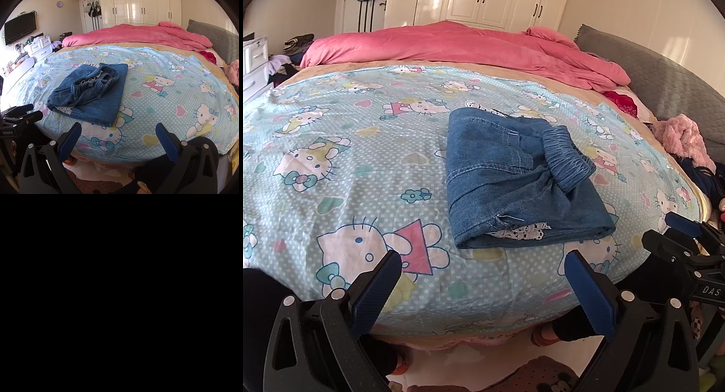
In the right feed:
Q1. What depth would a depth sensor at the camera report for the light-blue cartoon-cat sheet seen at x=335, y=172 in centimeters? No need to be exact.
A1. 18 cm

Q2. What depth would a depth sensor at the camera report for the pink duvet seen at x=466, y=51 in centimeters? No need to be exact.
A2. 65 cm

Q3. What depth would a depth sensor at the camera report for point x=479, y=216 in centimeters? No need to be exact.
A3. 14 cm

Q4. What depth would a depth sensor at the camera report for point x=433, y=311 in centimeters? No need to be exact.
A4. 15 cm

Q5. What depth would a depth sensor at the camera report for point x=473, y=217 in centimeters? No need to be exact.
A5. 14 cm

